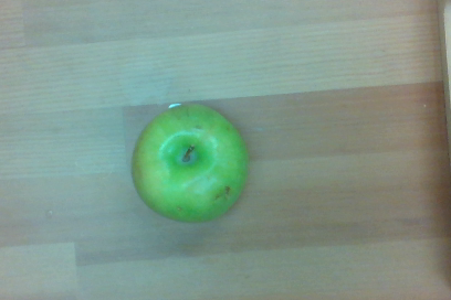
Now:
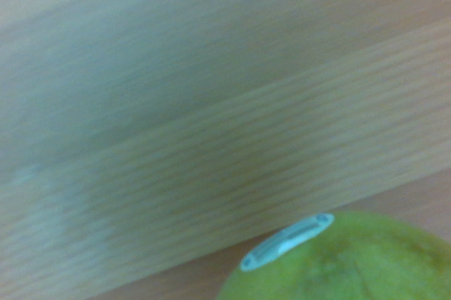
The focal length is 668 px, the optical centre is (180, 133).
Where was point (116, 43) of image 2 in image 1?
[192, 4]
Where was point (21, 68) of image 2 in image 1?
[149, 3]
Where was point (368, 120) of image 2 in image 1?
[288, 65]
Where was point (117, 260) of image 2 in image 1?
[164, 96]
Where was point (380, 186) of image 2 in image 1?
[286, 95]
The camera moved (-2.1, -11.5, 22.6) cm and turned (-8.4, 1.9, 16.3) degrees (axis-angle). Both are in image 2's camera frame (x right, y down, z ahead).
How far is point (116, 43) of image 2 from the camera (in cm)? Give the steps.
In image 1: (192, 4)
Lens distortion: small
With the camera's turn undone = (192, 4) rotated by (8.4, -1.9, -16.3) degrees = (118, -95)
Parallax in y = -95 − 43 = -138 px
Pixels from centre = -95 − 133 = -228 px
Depth = (focal length × move down − pixels from centre × move ahead) ÷ parallax = (668 × (-11.5) − (-228) × 22.6) ÷ (-138) = (-7682 − (-5152.8)) ÷ (-138) = -2529.2 ÷ (-138) = 18.3 cm
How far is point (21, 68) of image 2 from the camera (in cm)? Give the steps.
In image 1: (149, 3)
Lens distortion: small
With the camera's turn undone = (149, 3) rotated by (8.4, -1.9, -16.3) degrees = (74, -84)
Parallax in y = -84 − 68 = -152 px
Pixels from centre = -84 − 133 = -217 px
Depth = (focal length × move down − pixels from centre × move ahead) ÷ parallax = (668 × (-11.5) − (-217) × 22.6) ÷ (-152) = (-7682 − (-4904.2)) ÷ (-152) = -2777.8 ÷ (-152) = 18.3 cm
